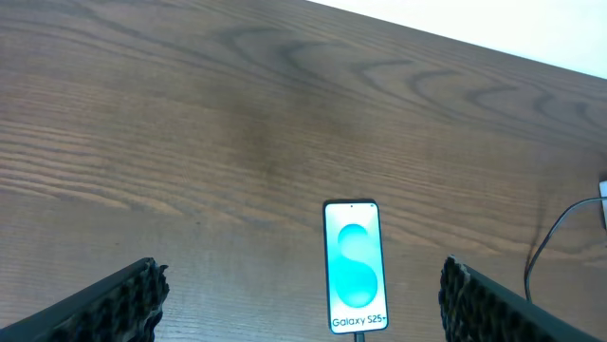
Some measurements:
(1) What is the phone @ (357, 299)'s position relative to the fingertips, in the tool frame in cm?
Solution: 6.3 right, 23.6 down, 20.0 forward
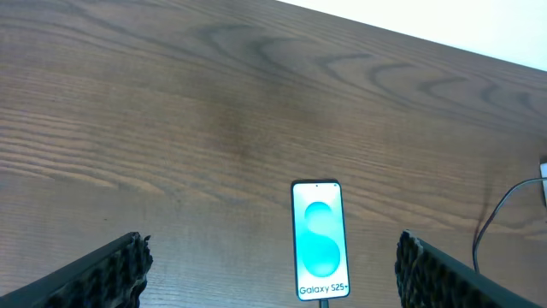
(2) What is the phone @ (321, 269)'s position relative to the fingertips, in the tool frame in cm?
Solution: 6.3 right, 23.6 down, 20.0 forward
